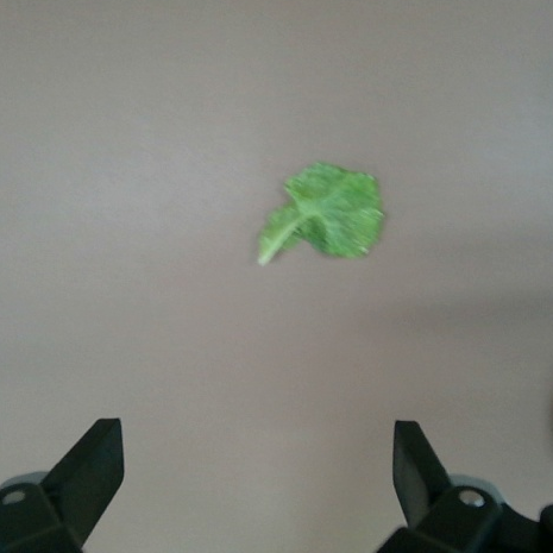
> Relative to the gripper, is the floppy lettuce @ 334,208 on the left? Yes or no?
No.
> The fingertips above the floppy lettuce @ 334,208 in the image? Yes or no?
No.
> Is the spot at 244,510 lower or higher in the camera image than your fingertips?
Lower.
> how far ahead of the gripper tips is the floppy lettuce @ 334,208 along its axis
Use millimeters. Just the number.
424
